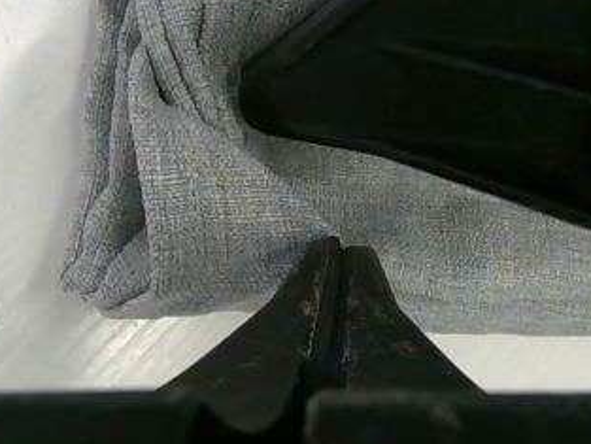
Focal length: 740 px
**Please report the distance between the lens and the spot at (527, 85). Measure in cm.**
11.8 cm

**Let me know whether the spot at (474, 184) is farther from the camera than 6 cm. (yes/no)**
yes

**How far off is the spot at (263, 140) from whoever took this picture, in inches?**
6.6 in

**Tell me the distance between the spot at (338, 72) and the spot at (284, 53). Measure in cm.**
1.2 cm

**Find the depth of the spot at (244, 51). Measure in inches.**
6.1 in

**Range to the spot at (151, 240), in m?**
0.144 m

